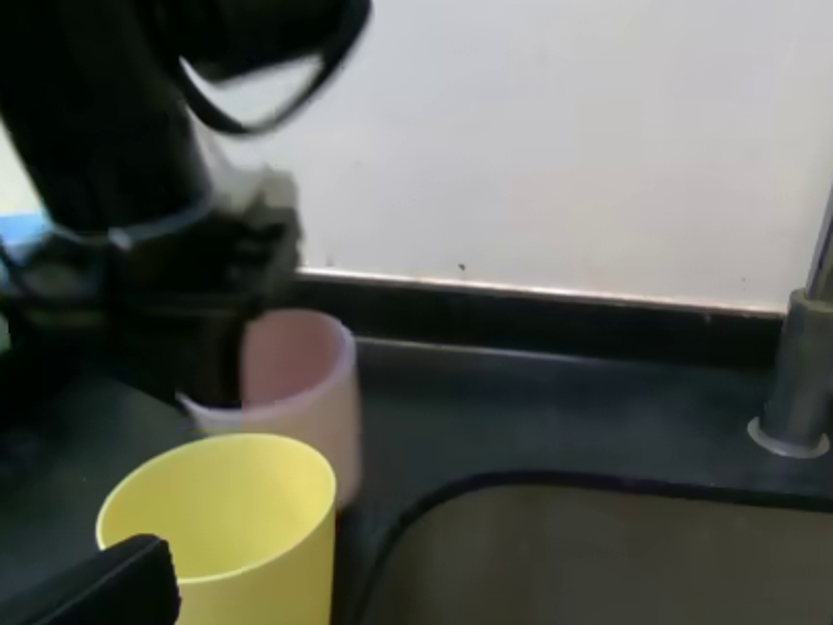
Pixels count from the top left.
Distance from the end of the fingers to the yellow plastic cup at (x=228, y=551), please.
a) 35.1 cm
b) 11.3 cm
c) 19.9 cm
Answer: c) 19.9 cm
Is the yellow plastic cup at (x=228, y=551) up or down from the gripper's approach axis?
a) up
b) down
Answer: b) down
